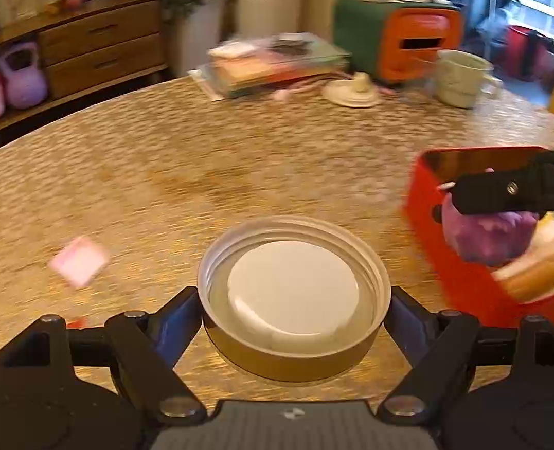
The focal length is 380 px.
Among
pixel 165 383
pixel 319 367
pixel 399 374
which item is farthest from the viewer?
pixel 399 374

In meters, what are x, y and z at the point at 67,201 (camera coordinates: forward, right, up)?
(0.388, -0.236, 0.023)

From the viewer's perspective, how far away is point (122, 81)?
1428mm

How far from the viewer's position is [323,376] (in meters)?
0.117

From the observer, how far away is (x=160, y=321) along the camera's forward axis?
108 mm

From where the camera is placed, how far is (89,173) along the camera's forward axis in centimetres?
42.4

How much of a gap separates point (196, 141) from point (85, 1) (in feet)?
4.706

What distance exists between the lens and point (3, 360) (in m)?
0.069

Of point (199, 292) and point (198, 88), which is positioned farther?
point (198, 88)

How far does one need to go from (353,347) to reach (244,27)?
5.954ft

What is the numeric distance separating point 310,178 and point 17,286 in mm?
323

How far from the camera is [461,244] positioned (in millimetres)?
165

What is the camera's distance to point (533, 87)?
2005 millimetres

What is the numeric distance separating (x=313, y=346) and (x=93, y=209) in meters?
0.336

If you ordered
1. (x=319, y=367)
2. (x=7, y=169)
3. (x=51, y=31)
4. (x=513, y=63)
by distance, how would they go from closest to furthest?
1. (x=319, y=367)
2. (x=7, y=169)
3. (x=51, y=31)
4. (x=513, y=63)

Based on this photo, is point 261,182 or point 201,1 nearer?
point 261,182

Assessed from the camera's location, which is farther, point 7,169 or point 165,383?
point 7,169

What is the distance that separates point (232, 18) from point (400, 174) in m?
1.597

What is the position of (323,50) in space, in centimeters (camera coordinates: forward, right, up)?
(57.7, 7.4, 28.3)

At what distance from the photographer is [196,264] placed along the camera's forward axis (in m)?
0.327

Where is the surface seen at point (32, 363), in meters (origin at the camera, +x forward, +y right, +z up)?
(0.077, -0.061, -0.035)

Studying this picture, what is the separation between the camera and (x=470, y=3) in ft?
6.468

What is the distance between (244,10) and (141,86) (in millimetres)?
591
